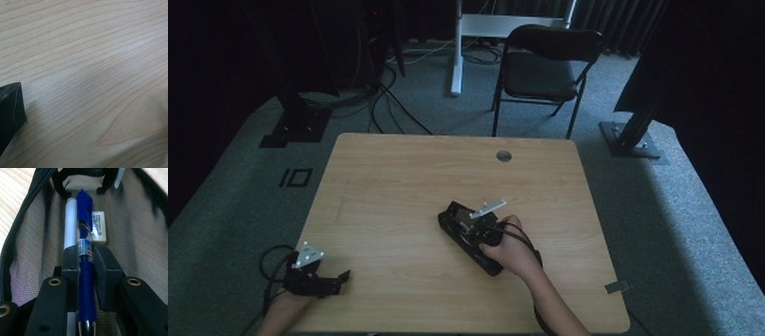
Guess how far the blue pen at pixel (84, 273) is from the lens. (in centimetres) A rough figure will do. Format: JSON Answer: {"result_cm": 10}
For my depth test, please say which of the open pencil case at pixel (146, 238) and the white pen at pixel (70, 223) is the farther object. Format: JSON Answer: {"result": "open pencil case"}
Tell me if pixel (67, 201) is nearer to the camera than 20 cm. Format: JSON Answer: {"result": true}
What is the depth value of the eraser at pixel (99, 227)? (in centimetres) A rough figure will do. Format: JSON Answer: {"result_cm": 15}
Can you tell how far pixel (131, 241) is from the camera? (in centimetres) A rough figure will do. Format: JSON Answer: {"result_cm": 16}
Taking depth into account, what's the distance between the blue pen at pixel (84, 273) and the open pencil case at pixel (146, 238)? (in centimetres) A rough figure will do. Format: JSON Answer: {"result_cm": 9}
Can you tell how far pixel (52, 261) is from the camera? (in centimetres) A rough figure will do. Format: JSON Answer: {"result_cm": 15}
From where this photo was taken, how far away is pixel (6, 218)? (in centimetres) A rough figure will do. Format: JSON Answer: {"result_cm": 16}
